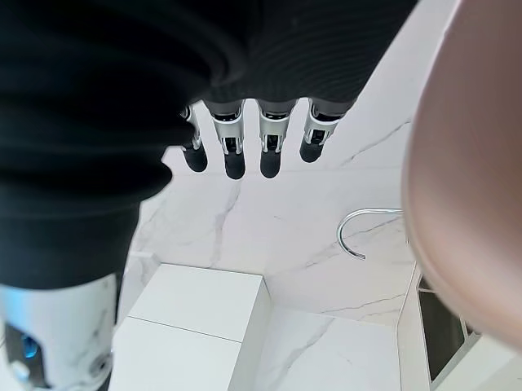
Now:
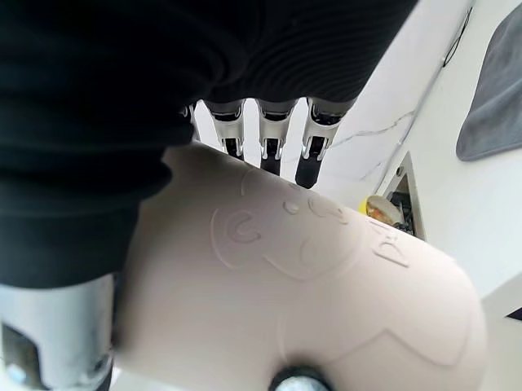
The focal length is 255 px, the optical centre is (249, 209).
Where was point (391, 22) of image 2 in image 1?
on the gripper
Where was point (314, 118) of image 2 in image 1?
on the gripper
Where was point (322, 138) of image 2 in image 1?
on the gripper
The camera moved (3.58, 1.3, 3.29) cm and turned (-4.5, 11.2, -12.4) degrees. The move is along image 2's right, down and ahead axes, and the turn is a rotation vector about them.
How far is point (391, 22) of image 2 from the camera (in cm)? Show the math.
Same point in image 1: it moves with the camera, so can't triangulate
Depth ≈ 6.4 cm
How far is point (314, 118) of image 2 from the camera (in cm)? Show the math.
Same point in image 1: it moves with the camera, so can't triangulate
Depth ≈ 12.1 cm
